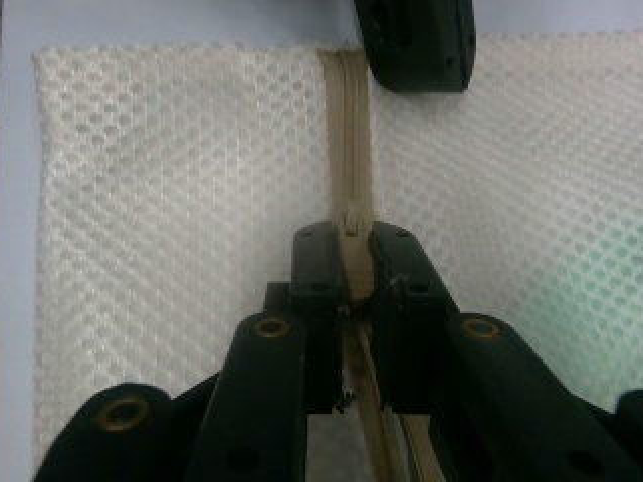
How far is the spot at pixel x=501, y=67 from me, looking through this camera? No need to be exact.
Answer:
14 cm.
From the camera, how far is the spot at pixel x=364, y=225? No need to be exact.
Answer:
10 cm.
I'd like to know the distance between the spot at pixel x=386, y=111 and the spot at pixel x=218, y=456. No need to be exact.
Answer:
10 cm.
